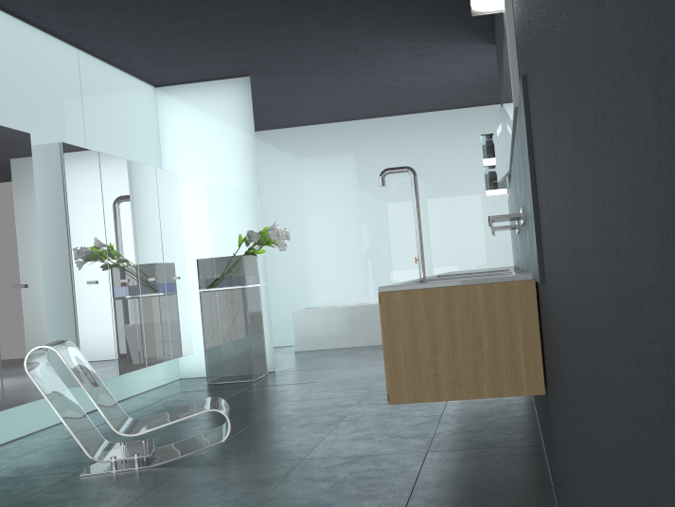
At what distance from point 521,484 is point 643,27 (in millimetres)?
3796

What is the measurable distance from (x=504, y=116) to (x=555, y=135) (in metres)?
4.67

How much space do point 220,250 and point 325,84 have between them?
277 cm

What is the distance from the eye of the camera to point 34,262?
714 cm

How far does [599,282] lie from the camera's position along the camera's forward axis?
134 centimetres

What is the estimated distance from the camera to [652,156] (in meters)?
0.80

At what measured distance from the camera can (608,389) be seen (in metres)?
1.35

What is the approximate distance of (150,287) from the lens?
935cm

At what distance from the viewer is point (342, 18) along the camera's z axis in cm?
870

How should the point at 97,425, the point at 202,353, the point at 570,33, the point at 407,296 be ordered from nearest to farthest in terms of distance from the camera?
the point at 570,33 < the point at 407,296 < the point at 97,425 < the point at 202,353

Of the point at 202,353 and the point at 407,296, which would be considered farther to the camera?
the point at 202,353

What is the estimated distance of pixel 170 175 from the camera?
10.2 meters

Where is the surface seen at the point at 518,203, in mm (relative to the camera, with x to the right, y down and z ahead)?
(1153, -320, 5292)

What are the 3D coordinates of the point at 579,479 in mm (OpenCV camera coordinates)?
(647, 602, 2200)

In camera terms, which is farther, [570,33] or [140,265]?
[140,265]

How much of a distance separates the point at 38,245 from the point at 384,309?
4274mm

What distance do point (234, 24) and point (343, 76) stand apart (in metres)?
2.82

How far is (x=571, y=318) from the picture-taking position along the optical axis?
6.58 ft

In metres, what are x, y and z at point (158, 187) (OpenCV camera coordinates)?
(-2.05, -0.76, 9.82)

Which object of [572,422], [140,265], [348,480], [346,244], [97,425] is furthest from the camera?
[346,244]

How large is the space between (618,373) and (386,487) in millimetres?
3455

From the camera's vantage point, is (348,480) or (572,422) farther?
(348,480)

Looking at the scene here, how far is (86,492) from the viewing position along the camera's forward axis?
200 inches
